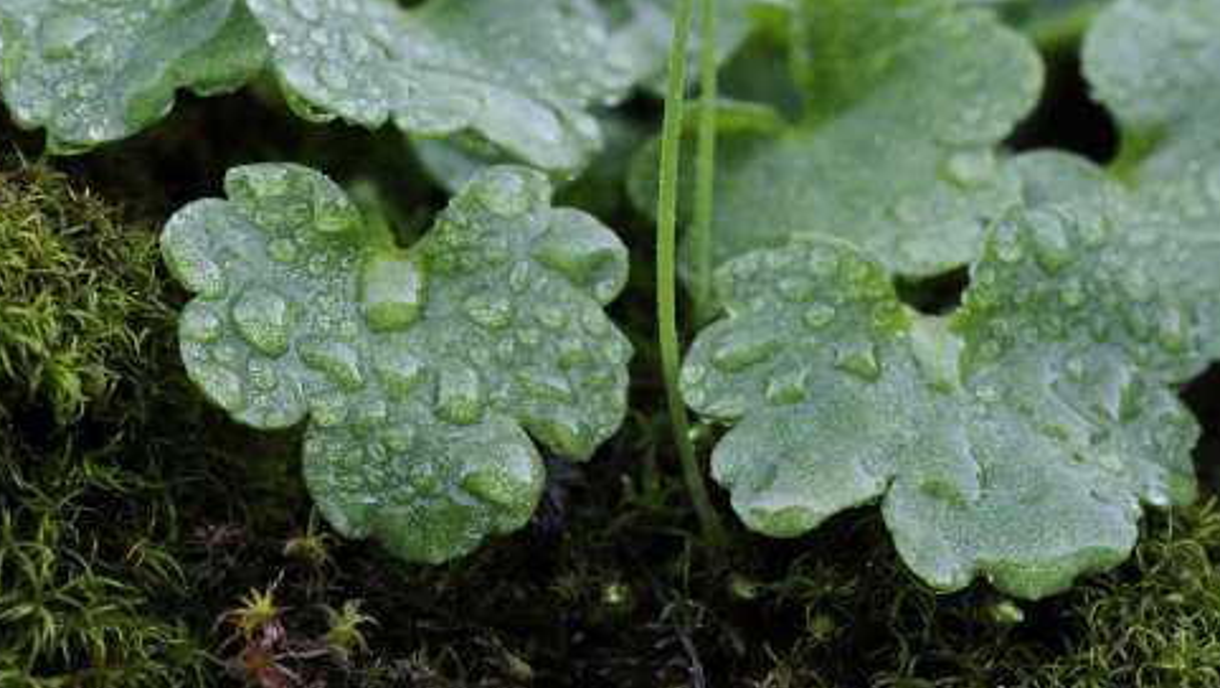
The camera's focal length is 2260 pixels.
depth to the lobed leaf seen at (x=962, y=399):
10.5 cm
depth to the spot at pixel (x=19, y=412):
10.1 cm
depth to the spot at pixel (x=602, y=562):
10.9 cm
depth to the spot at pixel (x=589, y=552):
10.9 cm
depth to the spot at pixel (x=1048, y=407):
10.6 cm
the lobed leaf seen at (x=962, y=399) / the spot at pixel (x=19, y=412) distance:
4.2 cm
